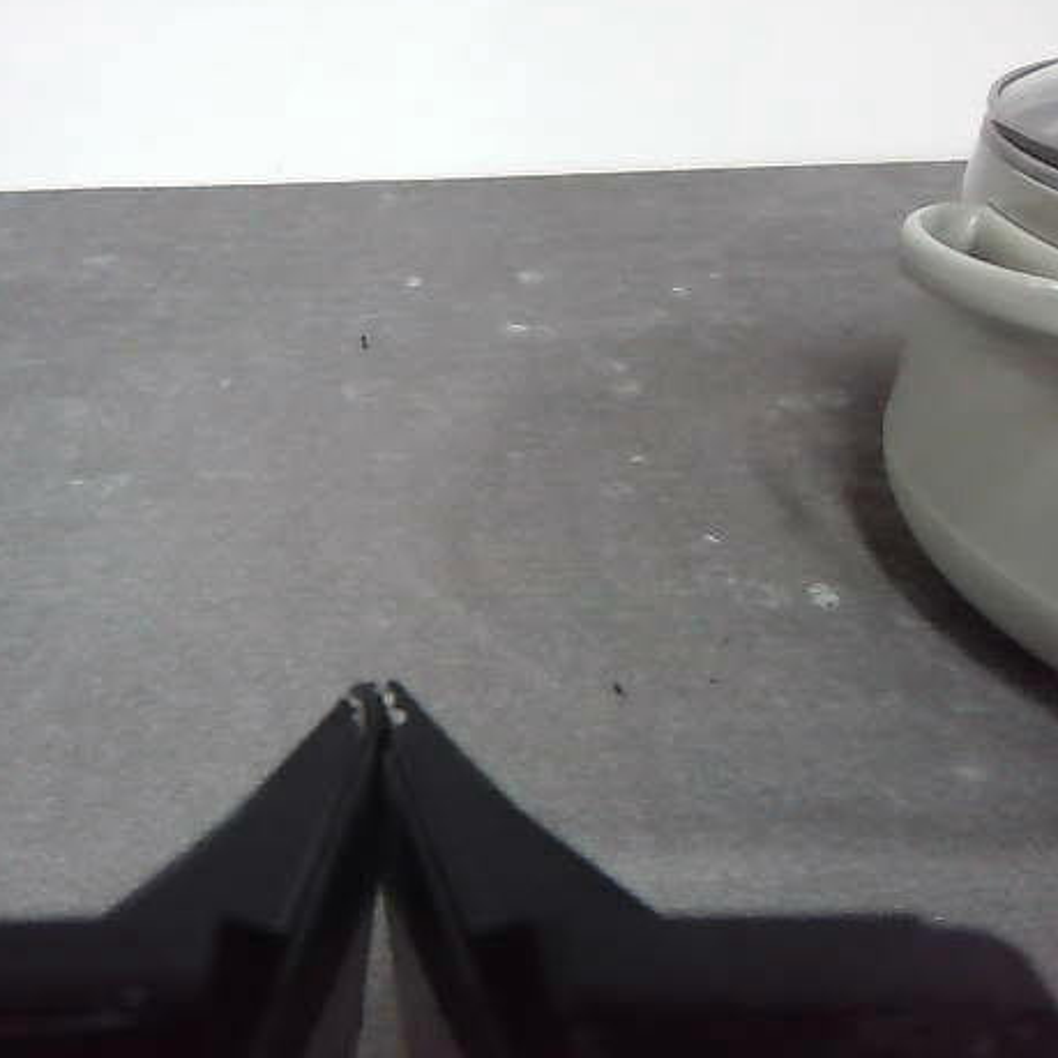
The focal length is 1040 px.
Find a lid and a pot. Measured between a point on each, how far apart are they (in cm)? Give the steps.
Lid: at (1043, 107), depth ≈ 31.2 cm
Pot: at (992, 411), depth ≈ 29.0 cm
Gap across the image ≈ 9.7 cm
Depth gap = 31.2 − 29.0 = 2.2 cm
Straight-line distance = √(gap across the image² + depth gap²) = √(9.7² + 2.2²) = 9.9 cm
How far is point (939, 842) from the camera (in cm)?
26.6
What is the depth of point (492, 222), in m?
0.668
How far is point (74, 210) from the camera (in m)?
0.705
